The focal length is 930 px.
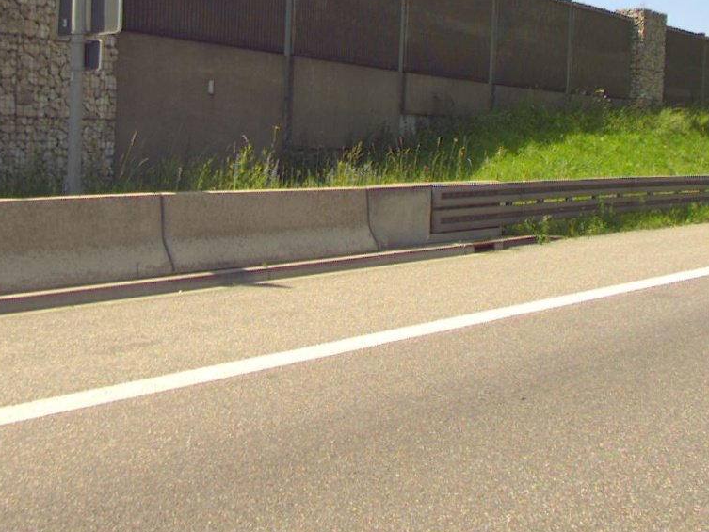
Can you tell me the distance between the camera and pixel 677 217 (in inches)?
761

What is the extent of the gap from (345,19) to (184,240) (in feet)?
33.8

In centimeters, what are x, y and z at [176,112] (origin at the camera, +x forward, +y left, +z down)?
(1464, 284, -234)

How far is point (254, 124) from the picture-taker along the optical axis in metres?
16.6

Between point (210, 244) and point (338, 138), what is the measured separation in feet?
30.8

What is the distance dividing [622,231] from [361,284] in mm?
8169

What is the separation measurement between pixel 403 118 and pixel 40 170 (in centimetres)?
1185

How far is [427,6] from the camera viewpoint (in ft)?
73.4

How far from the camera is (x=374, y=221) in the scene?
41.4ft

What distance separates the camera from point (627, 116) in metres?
29.8

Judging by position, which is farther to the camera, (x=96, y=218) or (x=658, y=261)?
(x=658, y=261)

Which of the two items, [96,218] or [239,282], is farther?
[239,282]

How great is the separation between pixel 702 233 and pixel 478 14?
390 inches

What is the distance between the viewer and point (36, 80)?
11494 millimetres

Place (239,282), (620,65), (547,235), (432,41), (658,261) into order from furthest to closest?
(620,65) > (432,41) > (547,235) > (658,261) > (239,282)

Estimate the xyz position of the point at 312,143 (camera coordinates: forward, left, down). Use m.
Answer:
(18.18, 0.83, -2.27)

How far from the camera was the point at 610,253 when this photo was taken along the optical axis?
13.6m

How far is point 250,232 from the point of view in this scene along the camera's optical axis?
10.9 meters

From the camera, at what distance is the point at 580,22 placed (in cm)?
3009

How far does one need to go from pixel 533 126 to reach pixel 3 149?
16.7 m

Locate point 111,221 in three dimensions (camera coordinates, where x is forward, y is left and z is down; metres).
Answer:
(9.35, 2.48, -0.41)

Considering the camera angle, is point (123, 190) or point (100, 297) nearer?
point (100, 297)

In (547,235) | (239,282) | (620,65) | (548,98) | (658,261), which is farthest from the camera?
(620,65)
